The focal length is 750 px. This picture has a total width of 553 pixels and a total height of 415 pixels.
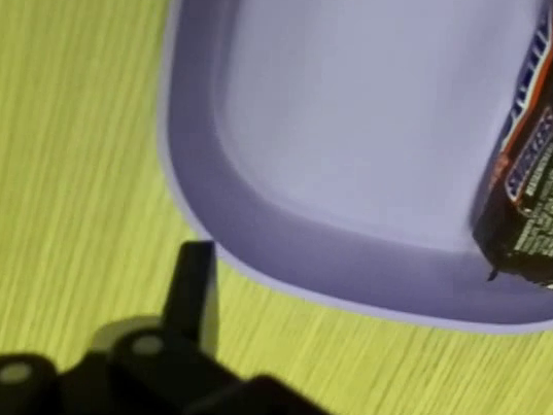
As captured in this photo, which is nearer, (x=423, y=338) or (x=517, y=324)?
(x=517, y=324)

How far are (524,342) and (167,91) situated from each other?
0.598ft

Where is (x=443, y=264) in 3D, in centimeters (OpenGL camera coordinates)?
(6.2, -2.1, -28.2)

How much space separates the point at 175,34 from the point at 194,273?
95 mm

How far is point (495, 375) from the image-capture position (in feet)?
1.035

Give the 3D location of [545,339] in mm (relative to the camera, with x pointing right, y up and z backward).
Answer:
(109, -53, -307)

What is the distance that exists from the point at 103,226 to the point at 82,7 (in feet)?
0.264

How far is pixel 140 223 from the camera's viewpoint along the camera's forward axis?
27.7cm

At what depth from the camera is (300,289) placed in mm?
258

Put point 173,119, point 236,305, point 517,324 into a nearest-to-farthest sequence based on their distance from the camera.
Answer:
point 173,119 → point 517,324 → point 236,305

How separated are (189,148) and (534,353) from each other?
0.557 feet

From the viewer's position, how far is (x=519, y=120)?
248mm

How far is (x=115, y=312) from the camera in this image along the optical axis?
0.968 ft

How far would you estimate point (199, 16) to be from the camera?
0.225 meters

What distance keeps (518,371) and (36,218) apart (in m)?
0.202

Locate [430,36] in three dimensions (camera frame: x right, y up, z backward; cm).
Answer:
(5.1, 5.6, -24.5)

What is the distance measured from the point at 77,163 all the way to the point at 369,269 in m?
0.111

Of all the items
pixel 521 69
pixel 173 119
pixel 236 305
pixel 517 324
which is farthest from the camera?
pixel 236 305

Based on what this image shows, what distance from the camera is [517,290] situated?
10.99 inches

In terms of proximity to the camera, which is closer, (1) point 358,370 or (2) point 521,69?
(2) point 521,69

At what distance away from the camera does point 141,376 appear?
0.343 feet

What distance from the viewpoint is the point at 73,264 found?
284mm

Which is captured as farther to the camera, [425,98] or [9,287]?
[9,287]
